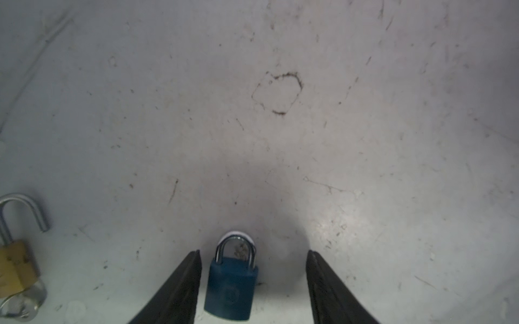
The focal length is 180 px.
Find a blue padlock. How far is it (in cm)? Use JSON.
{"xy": [230, 289], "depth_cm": 9.1}
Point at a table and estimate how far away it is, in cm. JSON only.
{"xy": [280, 146], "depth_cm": 9.3}
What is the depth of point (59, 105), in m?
0.093
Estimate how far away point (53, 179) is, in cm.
9.7
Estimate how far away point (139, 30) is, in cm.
8.8
